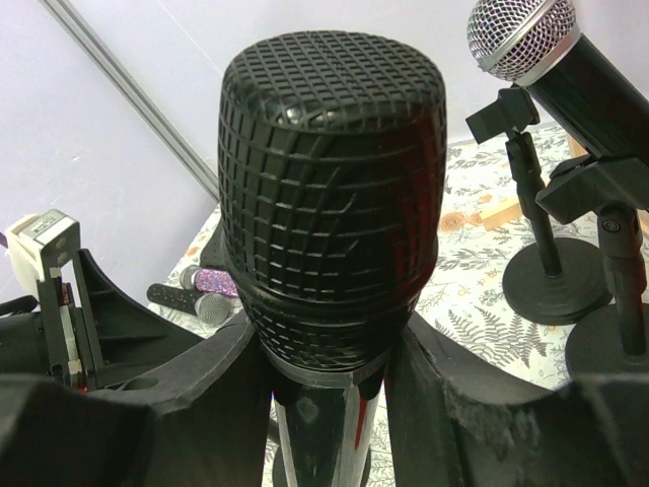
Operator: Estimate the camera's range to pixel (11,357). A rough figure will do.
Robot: 27 cm
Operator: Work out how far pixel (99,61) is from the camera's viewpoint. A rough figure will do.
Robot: 88 cm
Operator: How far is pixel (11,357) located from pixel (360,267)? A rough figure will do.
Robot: 29 cm
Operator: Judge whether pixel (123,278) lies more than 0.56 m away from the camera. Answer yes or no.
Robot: yes
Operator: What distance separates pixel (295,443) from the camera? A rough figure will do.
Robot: 12 cm
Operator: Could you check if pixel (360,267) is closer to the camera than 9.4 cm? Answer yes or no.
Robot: yes
